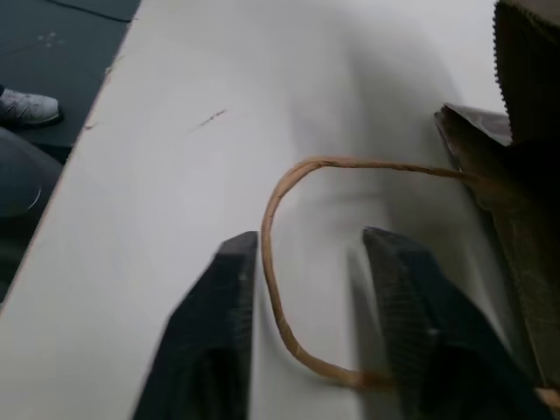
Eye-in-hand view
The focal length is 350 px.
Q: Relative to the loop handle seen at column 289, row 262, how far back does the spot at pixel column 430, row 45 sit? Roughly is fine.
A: 10 centimetres
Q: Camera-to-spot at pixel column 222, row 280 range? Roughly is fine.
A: 7 centimetres
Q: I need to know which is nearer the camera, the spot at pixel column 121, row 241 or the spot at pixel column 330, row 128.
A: The spot at pixel column 121, row 241
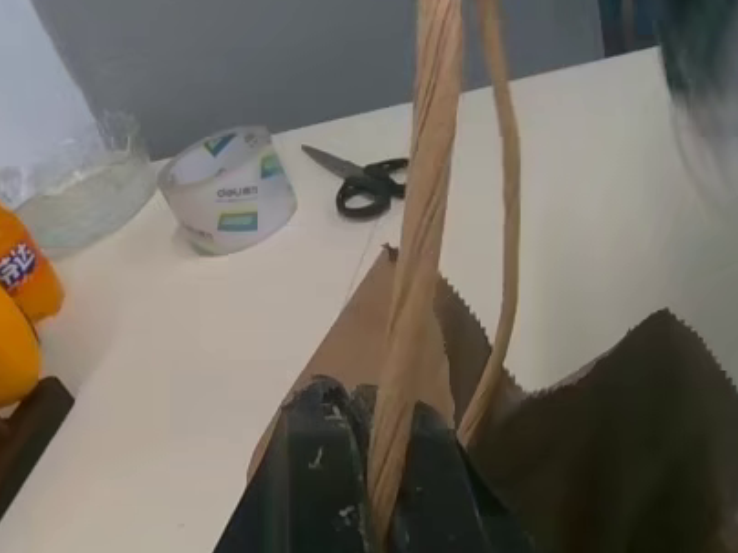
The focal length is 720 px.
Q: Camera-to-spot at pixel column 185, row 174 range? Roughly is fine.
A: 54 centimetres
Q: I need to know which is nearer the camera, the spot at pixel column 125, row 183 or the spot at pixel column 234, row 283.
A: The spot at pixel column 234, row 283
